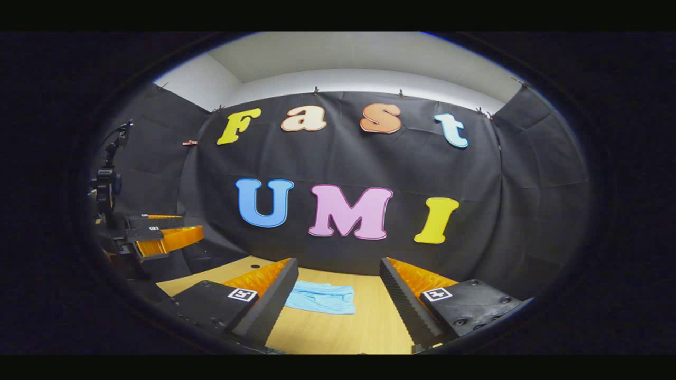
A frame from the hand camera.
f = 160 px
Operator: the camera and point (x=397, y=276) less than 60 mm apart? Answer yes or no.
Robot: no
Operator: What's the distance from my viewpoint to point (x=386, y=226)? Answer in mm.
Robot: 726
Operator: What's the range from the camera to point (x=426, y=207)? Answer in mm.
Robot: 686
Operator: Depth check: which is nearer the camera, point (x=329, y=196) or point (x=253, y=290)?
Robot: point (x=253, y=290)
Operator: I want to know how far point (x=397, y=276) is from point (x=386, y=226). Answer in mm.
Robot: 652
